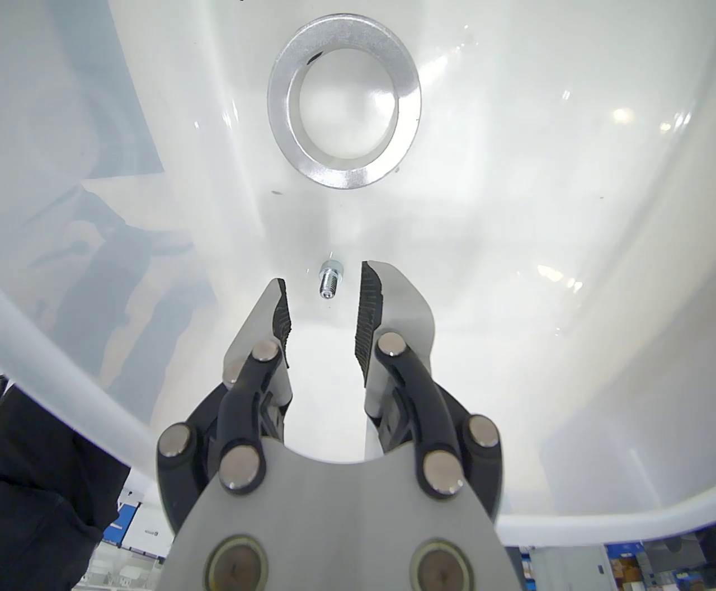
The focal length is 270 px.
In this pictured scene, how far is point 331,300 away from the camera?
16.2cm

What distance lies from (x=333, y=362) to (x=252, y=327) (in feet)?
0.380

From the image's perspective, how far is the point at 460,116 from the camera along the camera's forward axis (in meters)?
0.095

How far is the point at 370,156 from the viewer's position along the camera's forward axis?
105 mm

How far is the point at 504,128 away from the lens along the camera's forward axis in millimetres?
96

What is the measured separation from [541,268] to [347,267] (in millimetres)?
100

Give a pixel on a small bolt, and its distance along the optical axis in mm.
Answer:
(329, 278), 139 mm

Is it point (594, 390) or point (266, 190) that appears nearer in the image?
point (266, 190)

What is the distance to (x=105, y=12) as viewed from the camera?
0.084m

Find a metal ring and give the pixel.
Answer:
(341, 169)

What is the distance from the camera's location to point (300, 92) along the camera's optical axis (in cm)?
9.6

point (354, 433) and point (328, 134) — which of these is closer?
point (328, 134)

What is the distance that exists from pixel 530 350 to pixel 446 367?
0.184ft

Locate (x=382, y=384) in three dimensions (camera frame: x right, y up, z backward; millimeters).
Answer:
(12, -30, -82)

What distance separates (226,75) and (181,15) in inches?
0.86

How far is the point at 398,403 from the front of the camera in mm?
74

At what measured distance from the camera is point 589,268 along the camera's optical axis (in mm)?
128

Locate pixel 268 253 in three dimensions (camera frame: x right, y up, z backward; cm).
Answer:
(-3.9, 1.7, -14.4)
